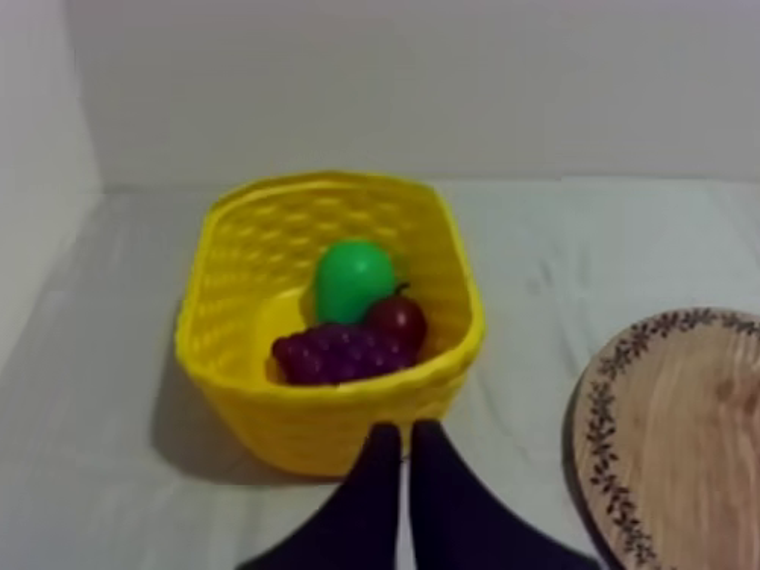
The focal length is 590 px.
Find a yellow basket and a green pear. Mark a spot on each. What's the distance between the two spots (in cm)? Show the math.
Yellow basket: pixel (263, 273), depth ≈ 49.8 cm
Green pear: pixel (354, 278), depth ≈ 46.0 cm
Offset across the image ≈ 8.1 cm
Depth offset = 49.8 − 46.0 = 3.8 cm
Total distance = √(offset across the image² + depth offset²) = √(8.1² + 3.8²) = 8.9 cm
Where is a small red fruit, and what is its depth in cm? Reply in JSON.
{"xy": [399, 322], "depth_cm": 43.2}
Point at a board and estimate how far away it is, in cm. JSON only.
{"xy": [701, 411], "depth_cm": 40.0}
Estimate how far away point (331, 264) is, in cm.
46.7
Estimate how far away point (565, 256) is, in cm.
56.6
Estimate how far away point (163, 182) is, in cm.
69.0
